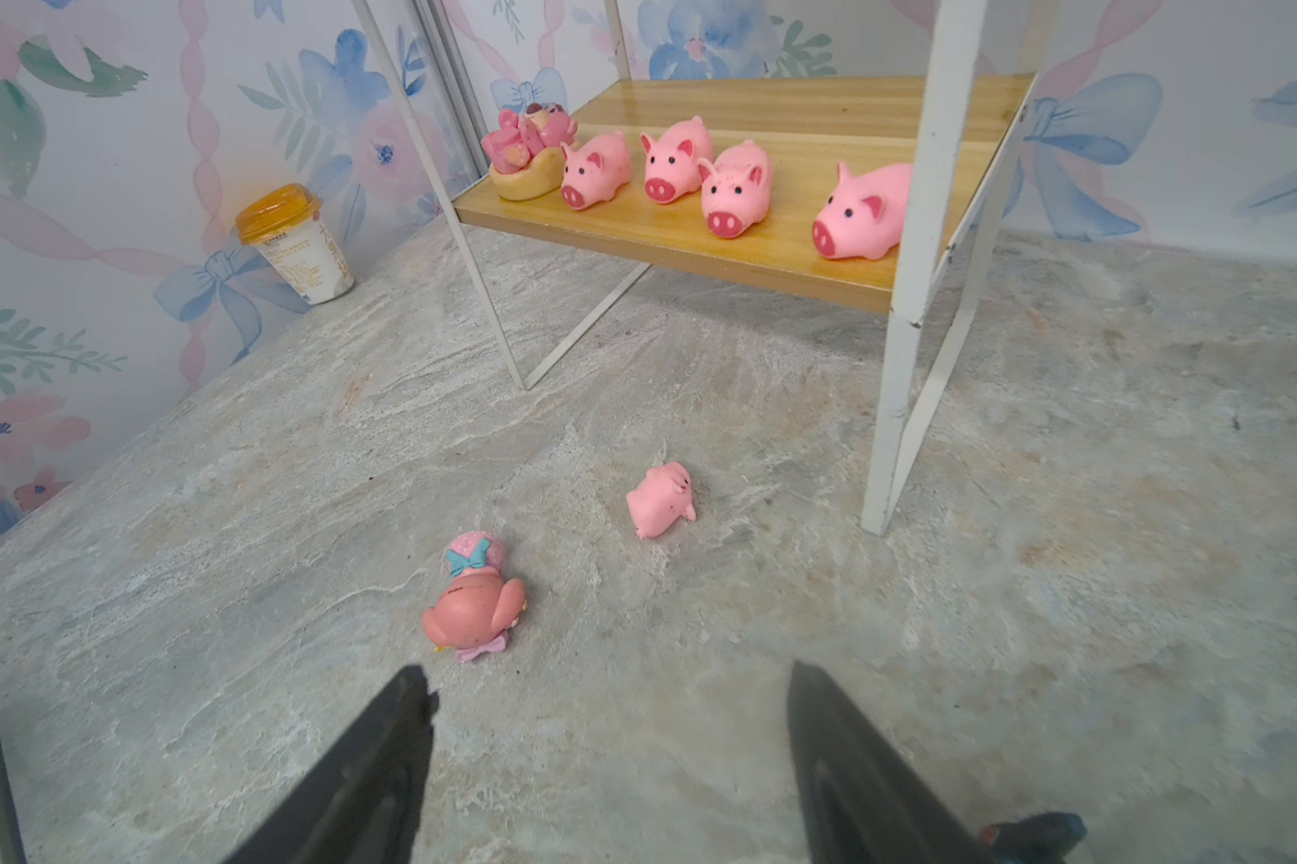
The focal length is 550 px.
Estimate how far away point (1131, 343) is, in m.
0.362
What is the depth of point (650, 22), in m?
0.578
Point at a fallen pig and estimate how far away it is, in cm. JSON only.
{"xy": [660, 500], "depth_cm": 33.0}
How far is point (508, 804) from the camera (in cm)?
26.3
